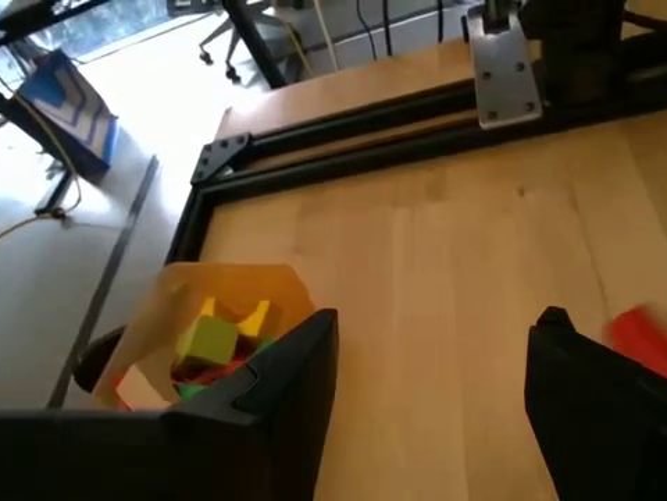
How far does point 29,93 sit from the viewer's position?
2.23 m

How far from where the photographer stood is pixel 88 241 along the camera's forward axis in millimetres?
2178

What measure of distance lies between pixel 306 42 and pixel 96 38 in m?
1.48

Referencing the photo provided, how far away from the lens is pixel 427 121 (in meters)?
0.42

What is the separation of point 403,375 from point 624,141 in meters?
0.24

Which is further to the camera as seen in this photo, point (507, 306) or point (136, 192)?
point (136, 192)

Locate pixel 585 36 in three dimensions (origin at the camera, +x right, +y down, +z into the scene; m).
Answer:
(0.173, -0.146, 0.294)

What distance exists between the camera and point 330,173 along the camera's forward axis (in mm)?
427

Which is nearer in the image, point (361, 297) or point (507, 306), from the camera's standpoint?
point (507, 306)

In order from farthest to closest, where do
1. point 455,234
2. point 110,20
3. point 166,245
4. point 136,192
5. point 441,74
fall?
point 110,20
point 136,192
point 166,245
point 441,74
point 455,234

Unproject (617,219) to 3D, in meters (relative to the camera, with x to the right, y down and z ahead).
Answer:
(0.196, -0.022, 0.293)

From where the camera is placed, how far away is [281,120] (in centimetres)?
51.5

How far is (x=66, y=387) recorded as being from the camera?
1.69m

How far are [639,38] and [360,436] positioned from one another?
0.38m

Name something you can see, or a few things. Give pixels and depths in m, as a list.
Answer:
- red block [659,347]: 0.236 m
- orange tray [288,290]: 0.318 m

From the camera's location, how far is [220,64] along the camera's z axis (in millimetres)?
2688

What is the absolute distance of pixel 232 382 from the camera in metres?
0.07

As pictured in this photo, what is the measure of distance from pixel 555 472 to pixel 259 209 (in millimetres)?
394
